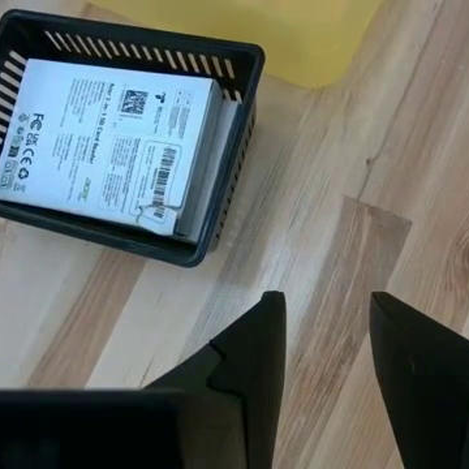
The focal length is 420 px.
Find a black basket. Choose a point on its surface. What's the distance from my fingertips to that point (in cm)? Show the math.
Where the fingertips would meet: at (331, 312), depth ≈ 11.0 cm
Black basket: at (35, 34), depth ≈ 23.7 cm
Forward = object depth - fingertip depth = 23.7 - 11.0 = 12.7 cm
Right of the fingertips ≈ -15.6 cm
Down from the fingertips ≈ -13.5 cm
Straight-line distance = √(forward² + right² + down²) = √(12.7² + (-15.6)² + (-13.5)²) = 24.2 cm
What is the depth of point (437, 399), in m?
0.07
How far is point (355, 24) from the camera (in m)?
0.25
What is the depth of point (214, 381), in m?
0.06
